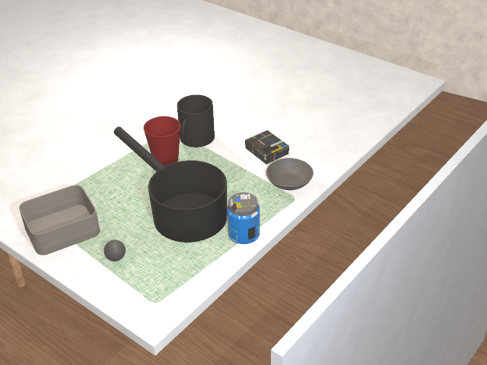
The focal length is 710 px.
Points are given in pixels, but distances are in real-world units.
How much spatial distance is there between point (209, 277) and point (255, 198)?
0.622ft

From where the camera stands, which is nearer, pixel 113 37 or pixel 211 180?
pixel 211 180

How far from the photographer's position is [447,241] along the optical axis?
1.520 metres

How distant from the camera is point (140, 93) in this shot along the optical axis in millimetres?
2000

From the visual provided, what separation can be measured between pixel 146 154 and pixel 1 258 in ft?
4.918

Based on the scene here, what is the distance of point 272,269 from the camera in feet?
9.033

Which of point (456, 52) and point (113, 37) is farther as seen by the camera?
point (456, 52)

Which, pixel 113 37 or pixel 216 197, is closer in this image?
pixel 216 197

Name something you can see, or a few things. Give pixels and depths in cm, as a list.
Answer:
- box (266,147): 173.9 cm
- ball (114,250): 144.9 cm

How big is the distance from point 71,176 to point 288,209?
0.534 m

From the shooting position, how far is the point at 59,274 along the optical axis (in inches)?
57.22

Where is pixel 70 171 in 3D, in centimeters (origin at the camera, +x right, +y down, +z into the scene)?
(-42.2, -2.7, 172.3)

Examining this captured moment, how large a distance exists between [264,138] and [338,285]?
28.14 inches

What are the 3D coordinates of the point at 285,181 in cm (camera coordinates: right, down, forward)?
(10.0, -0.3, 166.8)

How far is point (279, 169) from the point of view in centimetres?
169.0

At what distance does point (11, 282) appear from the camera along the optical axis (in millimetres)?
2730

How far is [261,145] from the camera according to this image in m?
1.744

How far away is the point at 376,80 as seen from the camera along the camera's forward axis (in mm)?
2024
